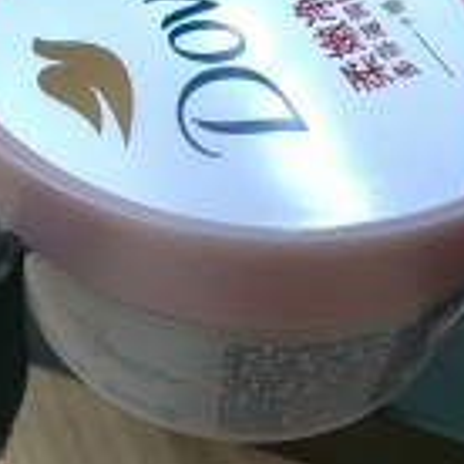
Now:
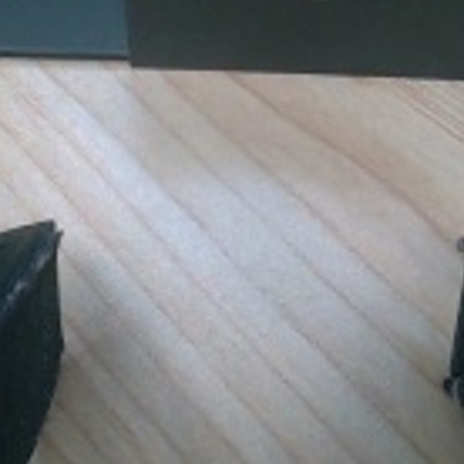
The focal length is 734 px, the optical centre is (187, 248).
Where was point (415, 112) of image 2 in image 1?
out of view
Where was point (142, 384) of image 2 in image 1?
out of view
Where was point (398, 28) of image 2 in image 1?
[358, 462]
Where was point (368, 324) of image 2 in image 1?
out of view
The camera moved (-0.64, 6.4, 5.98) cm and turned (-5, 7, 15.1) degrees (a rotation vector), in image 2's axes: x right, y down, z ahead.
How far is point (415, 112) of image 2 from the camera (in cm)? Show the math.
In image 1: out of view, so can't triangulate
Estimated depth ≈ 13.2 cm
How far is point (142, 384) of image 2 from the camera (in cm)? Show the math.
In image 1: out of view, so can't triangulate
Estimated depth ≈ 10.7 cm
